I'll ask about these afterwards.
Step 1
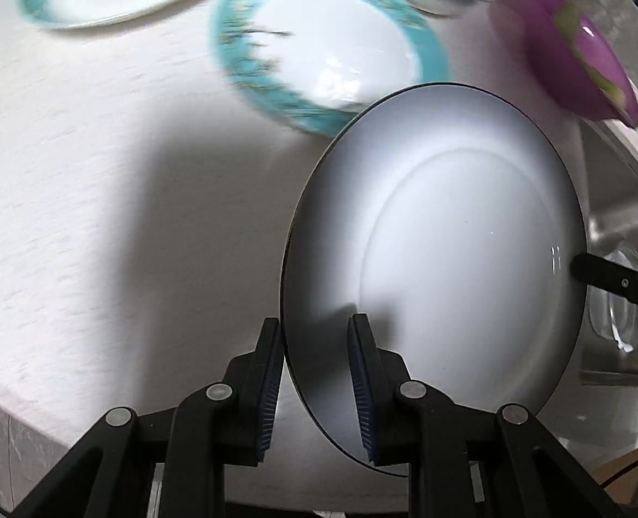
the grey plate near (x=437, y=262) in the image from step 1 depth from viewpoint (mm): 154
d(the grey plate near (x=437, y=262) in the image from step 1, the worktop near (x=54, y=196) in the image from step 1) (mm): 242
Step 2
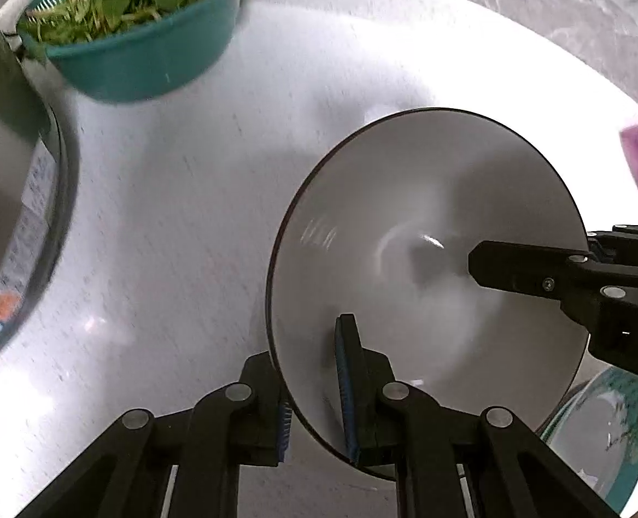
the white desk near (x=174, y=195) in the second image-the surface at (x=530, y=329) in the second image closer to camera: surface at (x=530, y=329) in the second image
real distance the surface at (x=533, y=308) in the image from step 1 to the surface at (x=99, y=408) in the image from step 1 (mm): 281
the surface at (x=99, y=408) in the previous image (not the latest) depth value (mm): 169
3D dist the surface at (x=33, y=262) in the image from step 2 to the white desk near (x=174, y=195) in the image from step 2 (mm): 124
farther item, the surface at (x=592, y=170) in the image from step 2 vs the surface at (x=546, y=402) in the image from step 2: surface at (x=592, y=170) in the image from step 2
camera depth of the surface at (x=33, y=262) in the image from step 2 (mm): 171
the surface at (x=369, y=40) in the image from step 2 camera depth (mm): 337
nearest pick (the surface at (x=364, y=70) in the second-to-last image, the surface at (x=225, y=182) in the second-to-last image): surface at (x=225, y=182) in the second-to-last image
